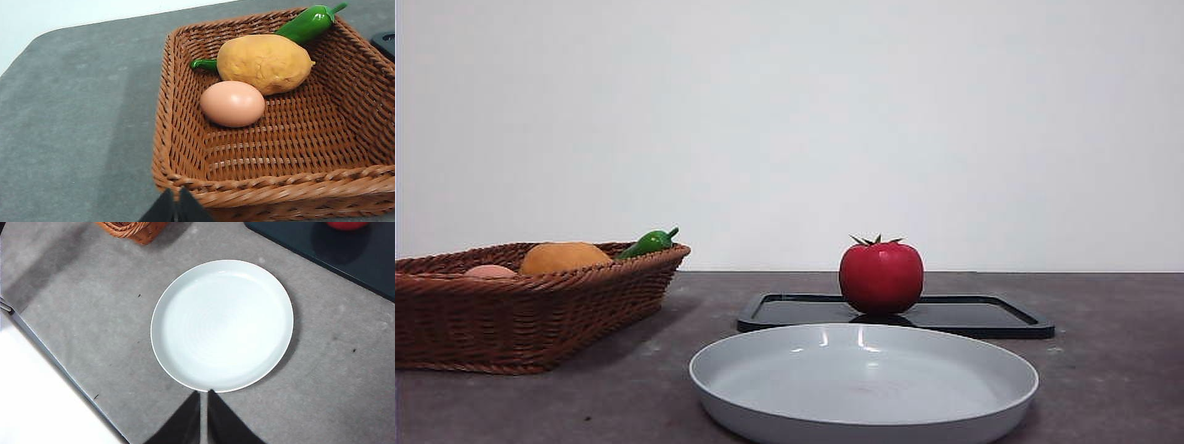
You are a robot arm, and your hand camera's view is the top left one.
**Question:** camera to the green pepper at 310,24 distance pls
(A) 606 mm
(B) 1653 mm
(C) 367 mm
(D) 1001 mm
**Answer:** C

**Question:** how wide would u say the egg at 233,103 is
(A) 83 mm
(B) 118 mm
(C) 59 mm
**Answer:** C

**Question:** Depth of the egg at 233,103 from the viewer?
(A) 3203 mm
(B) 304 mm
(C) 1462 mm
(D) 667 mm
**Answer:** B

